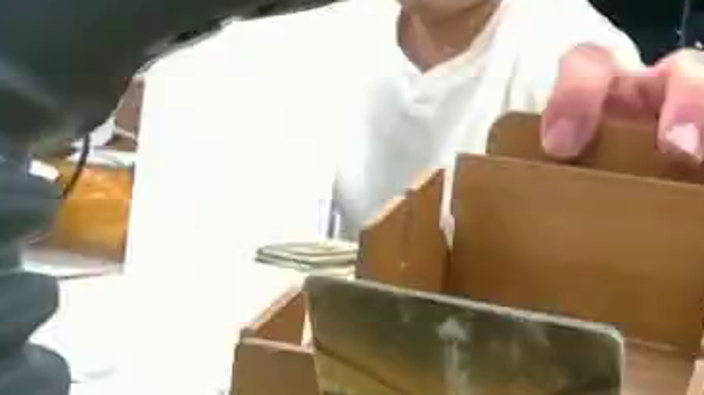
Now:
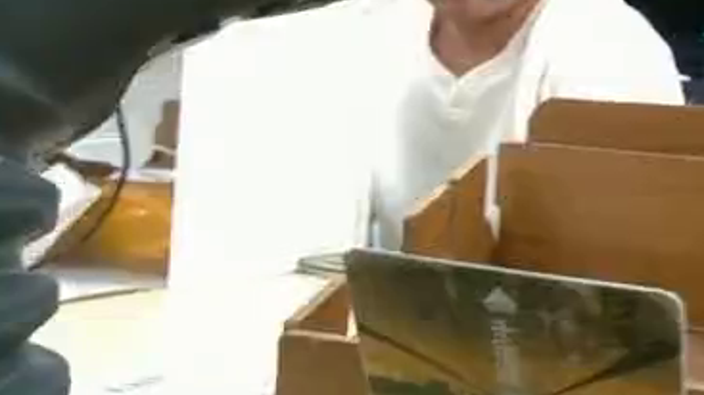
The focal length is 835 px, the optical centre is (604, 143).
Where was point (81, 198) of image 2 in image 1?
hidden
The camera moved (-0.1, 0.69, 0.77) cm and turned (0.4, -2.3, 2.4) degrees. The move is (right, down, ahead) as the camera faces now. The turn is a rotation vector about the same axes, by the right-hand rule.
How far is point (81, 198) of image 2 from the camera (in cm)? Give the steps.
In image 1: hidden, so can't triangulate
Estimated depth: about 62.8 cm
